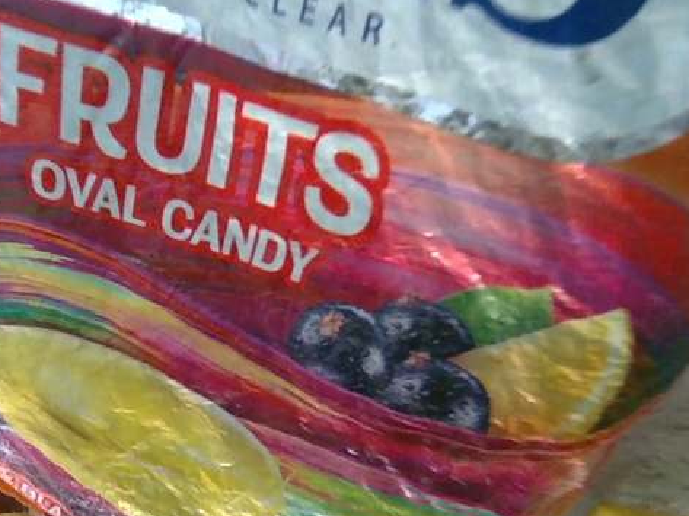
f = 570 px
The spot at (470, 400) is 1.0 inches above the table.
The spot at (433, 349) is 1.0 inches above the table.
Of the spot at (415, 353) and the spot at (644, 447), the spot at (644, 447) is lower.
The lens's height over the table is 3.3 inches.
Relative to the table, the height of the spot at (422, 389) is 1.1 inches.
